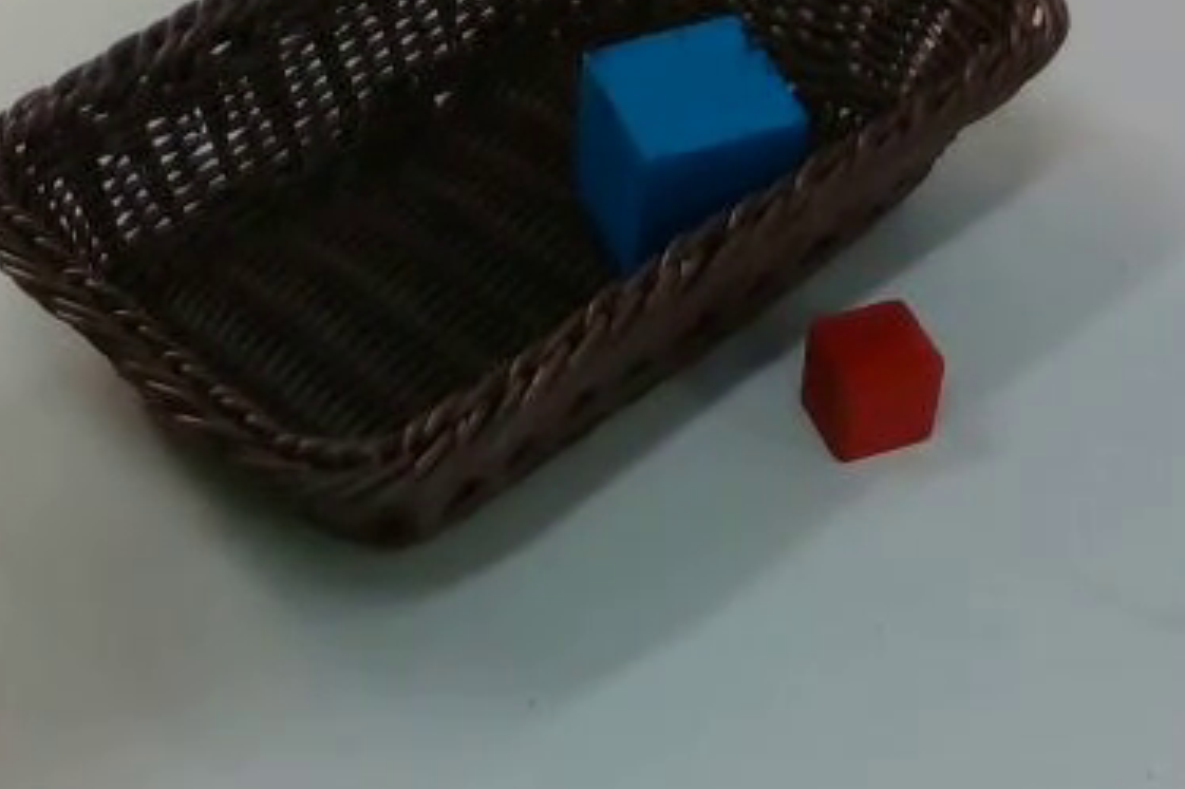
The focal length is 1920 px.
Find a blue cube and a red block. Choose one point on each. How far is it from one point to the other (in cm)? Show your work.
Blue cube: pixel (685, 128), depth: about 53.6 cm
Red block: pixel (869, 375), depth: about 51.6 cm
Difference in the image plane: about 8.4 cm
Depth difference = 53.6 - 51.6 = 2.0 cm
Straight-line distance = sqrt(difference in the image plane^2 + depth difference^2) = sqrt(8.4^2 + 2.0^2) = 8.6 cm
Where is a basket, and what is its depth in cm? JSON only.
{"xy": [394, 505], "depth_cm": 47.5}
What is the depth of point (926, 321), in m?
0.569
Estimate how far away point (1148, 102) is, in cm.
63.0
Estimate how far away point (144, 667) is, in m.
0.503
